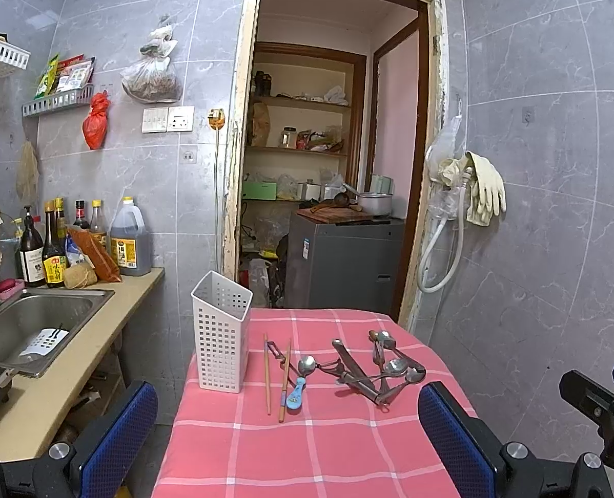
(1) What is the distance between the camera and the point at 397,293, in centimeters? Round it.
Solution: 131 cm
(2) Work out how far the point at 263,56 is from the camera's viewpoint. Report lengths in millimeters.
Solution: 2034 mm
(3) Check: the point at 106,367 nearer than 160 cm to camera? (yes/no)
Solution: yes
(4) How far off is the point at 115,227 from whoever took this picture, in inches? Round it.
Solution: 34 in
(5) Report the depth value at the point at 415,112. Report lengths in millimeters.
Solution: 1510 mm
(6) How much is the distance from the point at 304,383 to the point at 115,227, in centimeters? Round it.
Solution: 77 cm
